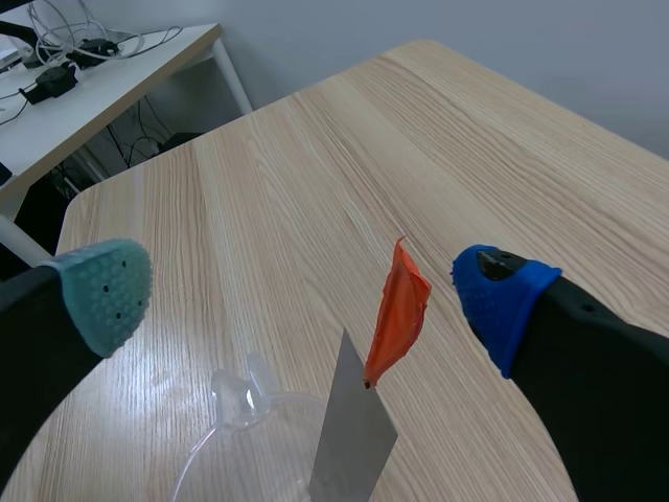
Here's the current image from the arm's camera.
In terms of depth, which comes first from the camera: the crumpled orange tag at [397, 315] or pixel [170, 156]?
=> the crumpled orange tag at [397, 315]
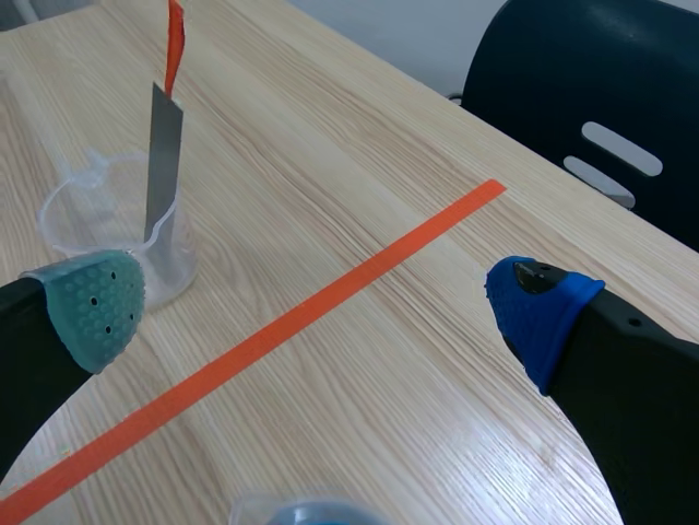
In terms of depth, which comes first from the camera: pixel [116, 279] or pixel [405, 324]?
=> pixel [116, 279]
